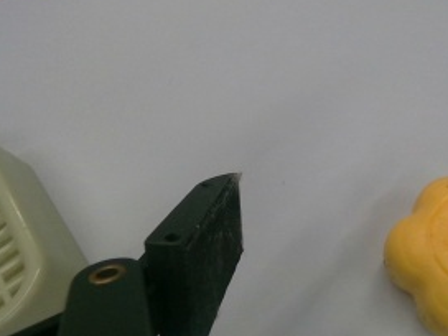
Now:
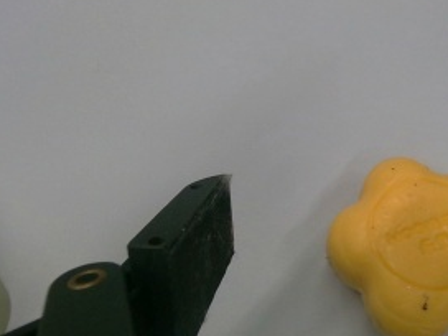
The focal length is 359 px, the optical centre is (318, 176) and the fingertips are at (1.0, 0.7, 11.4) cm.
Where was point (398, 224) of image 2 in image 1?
out of view
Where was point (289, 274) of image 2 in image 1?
[344, 274]
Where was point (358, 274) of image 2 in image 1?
[416, 274]
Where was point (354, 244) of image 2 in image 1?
[414, 249]
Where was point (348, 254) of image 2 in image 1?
[407, 257]
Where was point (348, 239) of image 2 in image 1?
[407, 244]
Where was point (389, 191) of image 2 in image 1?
[444, 205]
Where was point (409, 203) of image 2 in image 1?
out of view
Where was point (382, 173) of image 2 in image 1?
[437, 190]
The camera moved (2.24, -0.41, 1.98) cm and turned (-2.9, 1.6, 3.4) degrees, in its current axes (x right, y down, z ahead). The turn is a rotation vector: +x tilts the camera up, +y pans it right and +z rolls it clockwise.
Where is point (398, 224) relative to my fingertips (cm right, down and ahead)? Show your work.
In image 1: out of view, so can't triangulate
Estimated depth ≈ 12.0 cm
Right of the camera = (x − centre x) × depth / focal length = (398 − 318) × 12.0 / 359 = 2.7 cm
Down from the camera = (y − centre y) × depth / focal length = (224 − 176) × 12.0 / 359 = 1.6 cm
Offset = (right, down, depth) − fingertips = (2.7, 1.6, 12.0) − (1.0, 0.7, 11.4) = (1.7, 0.9, 0.6) cm
Between the fingers? maybe
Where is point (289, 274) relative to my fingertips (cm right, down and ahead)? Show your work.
In image 1: (344, 274)
Lens distortion: small
With the camera's turn undone = (344, 274) rotated by (2.9, -1.6, -3.4) degrees = (339, 253)
Disparity in x = 339 − 289 = 50 px
Pixels from centre = 339 − 318 = 21 px
Depth = (focal length × move right − pixels from centre × move ahead) / disparity = (359 × 2.24 − 21 × 1.98) / 50 = (804.16 − 41.58) / 50 = 762.58 / 50 = 15.3 cm
Right of the camera = (x − centre x) × depth / focal length = (289 − 318) × 15.3 / 359 = -1.2 cm
Down from the camera = (y − centre y) × depth / focal length = (274 − 176) × 15.3 / 359 = 4.2 cm
Offset = (right, down, depth) − fingertips = (-1.2, 4.2, 15.3) − (1.0, 0.7, 11.4) = (-2.2, 3.5, 3.9) cm
Between the fingers? no
